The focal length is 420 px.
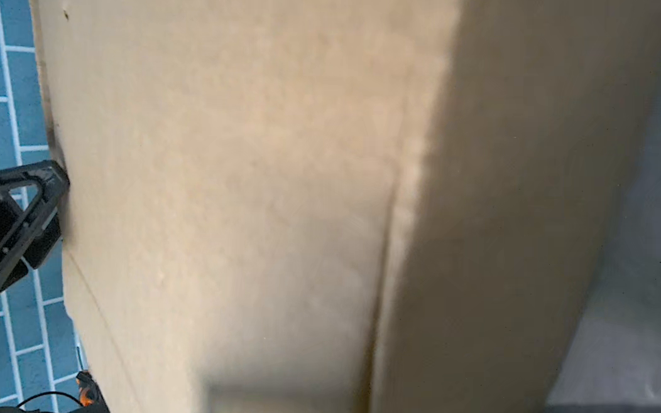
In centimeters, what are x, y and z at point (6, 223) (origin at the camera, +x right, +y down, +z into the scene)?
(-18.6, 0.9, 24.3)

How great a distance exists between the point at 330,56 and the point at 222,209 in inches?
1.64

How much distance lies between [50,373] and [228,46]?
2.549ft

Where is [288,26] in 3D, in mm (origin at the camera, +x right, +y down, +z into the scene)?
(-6, -22, 56)

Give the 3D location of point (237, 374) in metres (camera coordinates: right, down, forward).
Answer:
(-0.019, 0.033, 0.089)

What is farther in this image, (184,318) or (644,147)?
(184,318)

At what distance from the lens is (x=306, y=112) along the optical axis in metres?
0.055

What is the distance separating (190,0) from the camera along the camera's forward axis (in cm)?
7.9

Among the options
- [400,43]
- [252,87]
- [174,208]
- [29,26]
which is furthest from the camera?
[29,26]

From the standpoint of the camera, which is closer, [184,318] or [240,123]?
[240,123]

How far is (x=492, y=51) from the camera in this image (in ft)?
0.148

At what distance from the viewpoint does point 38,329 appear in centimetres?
64.6

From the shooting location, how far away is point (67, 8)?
198mm

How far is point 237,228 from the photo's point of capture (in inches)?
3.10

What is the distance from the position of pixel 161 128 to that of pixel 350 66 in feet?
0.226

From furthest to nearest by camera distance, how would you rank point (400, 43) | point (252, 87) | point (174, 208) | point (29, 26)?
point (29, 26)
point (174, 208)
point (252, 87)
point (400, 43)

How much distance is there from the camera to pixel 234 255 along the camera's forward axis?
0.266 feet

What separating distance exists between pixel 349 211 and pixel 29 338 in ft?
2.511

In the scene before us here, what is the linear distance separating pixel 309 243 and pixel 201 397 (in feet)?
0.227

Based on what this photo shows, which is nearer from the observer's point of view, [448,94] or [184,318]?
[448,94]

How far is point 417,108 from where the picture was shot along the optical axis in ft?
0.146

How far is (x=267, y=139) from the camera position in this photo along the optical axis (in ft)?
0.209

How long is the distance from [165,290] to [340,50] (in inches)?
3.81
